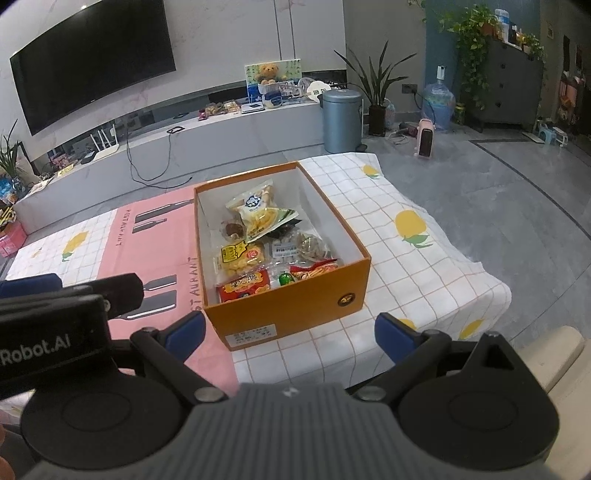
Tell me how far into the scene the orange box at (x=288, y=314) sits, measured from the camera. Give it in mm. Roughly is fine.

348 millimeters.

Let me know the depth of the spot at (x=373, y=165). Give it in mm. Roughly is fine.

797 millimeters.

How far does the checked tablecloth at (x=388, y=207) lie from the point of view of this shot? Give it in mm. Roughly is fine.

568 millimeters.

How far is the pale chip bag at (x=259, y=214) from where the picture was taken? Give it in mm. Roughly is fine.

477 millimeters.

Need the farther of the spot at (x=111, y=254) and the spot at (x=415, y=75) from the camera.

The spot at (x=415, y=75).

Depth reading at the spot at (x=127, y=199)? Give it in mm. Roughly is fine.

1562 millimeters.

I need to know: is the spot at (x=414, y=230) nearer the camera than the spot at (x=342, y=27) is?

Yep.

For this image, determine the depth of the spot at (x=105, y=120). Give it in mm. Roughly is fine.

1452 millimeters.

